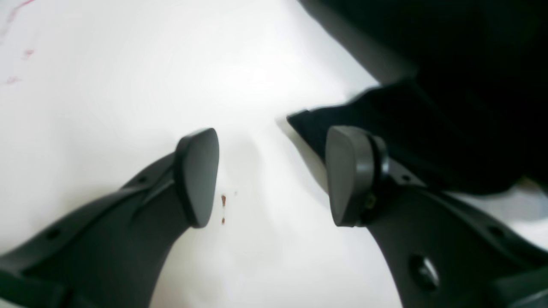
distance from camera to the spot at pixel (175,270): 6.6 inches
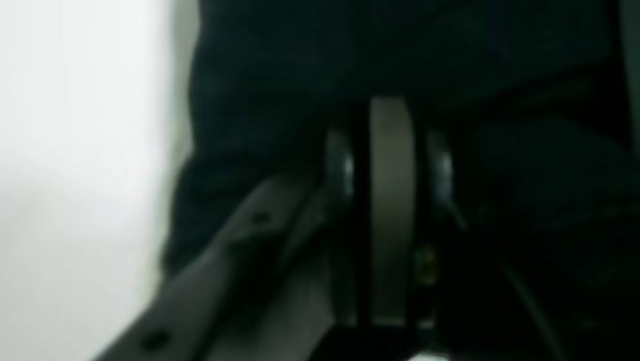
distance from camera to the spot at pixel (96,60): 5.4 inches
